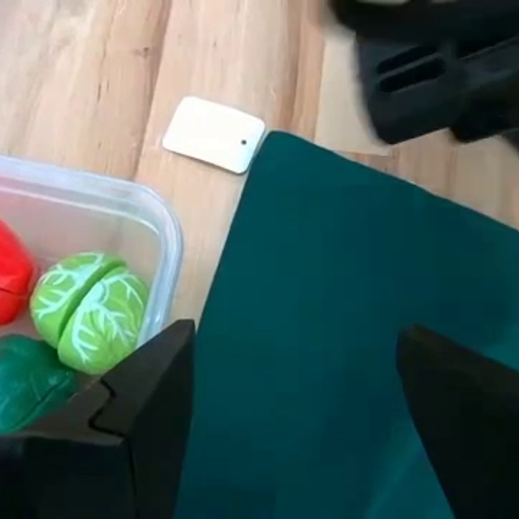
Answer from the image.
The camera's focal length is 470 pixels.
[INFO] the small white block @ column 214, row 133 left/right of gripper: Left
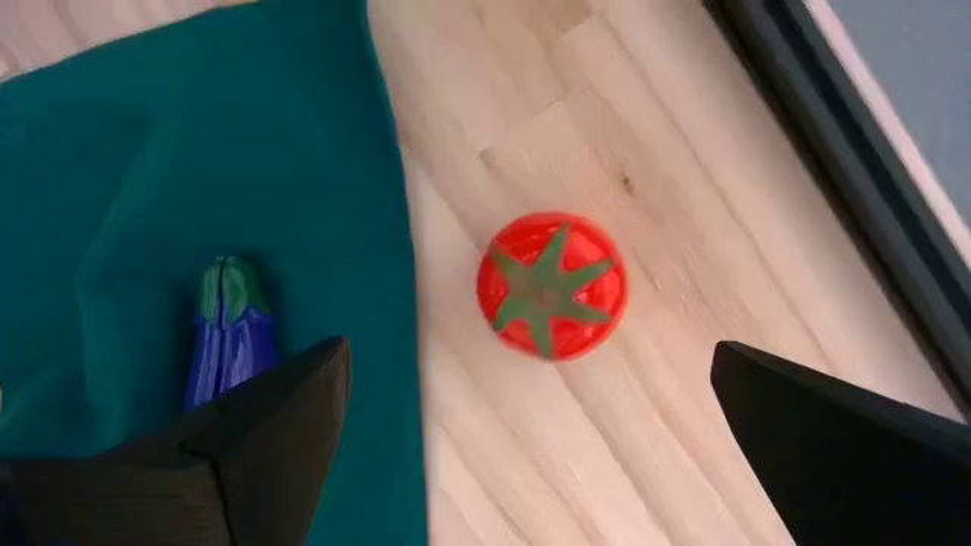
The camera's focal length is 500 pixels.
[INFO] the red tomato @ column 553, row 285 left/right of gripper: Right
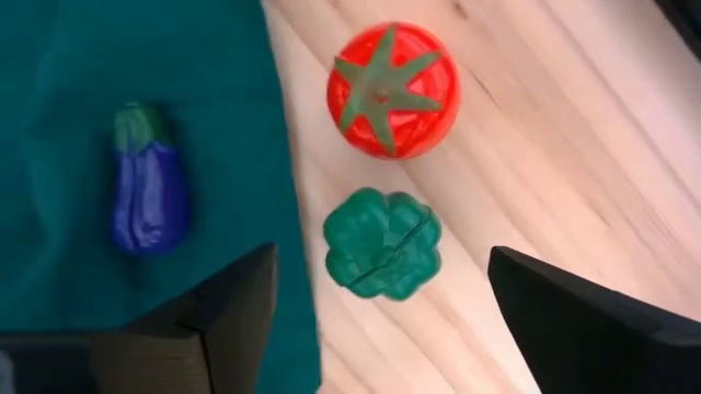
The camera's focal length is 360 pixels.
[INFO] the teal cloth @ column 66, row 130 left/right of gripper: Left
